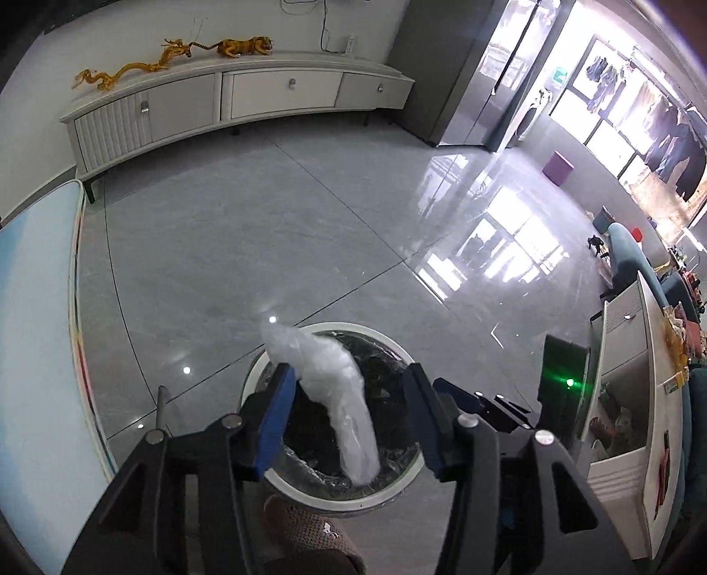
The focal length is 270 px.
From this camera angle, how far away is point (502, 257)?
106.1 cm

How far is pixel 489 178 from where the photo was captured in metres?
1.56

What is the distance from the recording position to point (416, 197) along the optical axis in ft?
3.61

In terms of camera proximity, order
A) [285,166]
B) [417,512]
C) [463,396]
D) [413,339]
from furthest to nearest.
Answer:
[285,166] > [413,339] > [417,512] > [463,396]

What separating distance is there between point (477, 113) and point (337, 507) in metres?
2.12

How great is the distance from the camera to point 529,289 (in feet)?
3.30

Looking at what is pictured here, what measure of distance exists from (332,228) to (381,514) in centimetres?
81.6

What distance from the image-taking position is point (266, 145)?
41.32 inches

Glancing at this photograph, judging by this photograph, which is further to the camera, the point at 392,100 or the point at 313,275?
the point at 392,100

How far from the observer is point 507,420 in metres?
0.19

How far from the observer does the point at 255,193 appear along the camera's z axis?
862 millimetres

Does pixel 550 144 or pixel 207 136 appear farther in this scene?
pixel 550 144

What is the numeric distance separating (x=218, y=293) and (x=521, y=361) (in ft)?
3.15

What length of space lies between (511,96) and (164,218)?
243.2 cm

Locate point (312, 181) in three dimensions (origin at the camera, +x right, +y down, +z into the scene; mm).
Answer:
(-143, -450, 973)

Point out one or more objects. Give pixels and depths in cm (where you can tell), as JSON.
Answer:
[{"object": "long white TV cabinet", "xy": [230, 97], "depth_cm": 78.7}, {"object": "crumpled white plastic wrap", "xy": [336, 389]}, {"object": "white round trash bin", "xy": [259, 376], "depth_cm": 30.2}]

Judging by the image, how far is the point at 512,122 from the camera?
1711 millimetres

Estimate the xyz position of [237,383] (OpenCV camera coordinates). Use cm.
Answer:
(-24.3, 18.4, 53.2)
